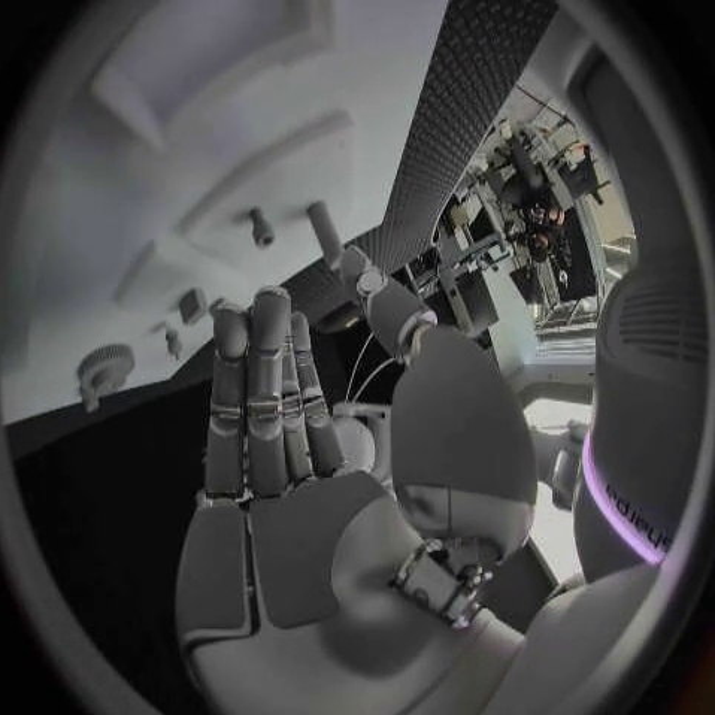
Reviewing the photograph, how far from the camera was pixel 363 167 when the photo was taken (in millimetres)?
141

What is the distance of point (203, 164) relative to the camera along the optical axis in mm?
63

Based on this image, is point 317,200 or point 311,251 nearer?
point 317,200

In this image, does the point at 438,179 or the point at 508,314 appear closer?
the point at 438,179

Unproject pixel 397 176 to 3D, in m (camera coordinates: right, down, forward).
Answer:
(0.044, -0.155, 0.181)

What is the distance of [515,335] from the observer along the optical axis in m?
3.09

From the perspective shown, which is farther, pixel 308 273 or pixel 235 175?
pixel 308 273

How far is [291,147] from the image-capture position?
8.4cm

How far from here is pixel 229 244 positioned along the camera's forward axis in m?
0.12

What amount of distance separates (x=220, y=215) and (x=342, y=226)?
0.15m

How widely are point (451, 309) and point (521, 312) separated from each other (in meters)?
2.86

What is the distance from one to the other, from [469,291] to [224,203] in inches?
55.86

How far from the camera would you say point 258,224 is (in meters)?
0.10

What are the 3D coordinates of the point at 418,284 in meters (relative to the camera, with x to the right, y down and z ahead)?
(0.393, -0.375, 1.225)

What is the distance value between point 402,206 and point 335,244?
165 millimetres

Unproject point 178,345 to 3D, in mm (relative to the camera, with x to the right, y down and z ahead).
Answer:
(-166, -9, 142)

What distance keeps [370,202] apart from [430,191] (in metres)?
0.11

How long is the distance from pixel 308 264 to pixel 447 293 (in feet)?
3.62

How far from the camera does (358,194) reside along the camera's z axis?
0.17 meters

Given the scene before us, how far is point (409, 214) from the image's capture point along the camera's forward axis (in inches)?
11.38

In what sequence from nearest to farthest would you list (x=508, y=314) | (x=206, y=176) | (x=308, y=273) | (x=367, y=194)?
(x=206, y=176) → (x=367, y=194) → (x=308, y=273) → (x=508, y=314)

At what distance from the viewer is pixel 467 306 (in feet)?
3.99

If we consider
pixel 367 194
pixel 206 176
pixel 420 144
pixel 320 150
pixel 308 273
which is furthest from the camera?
pixel 308 273
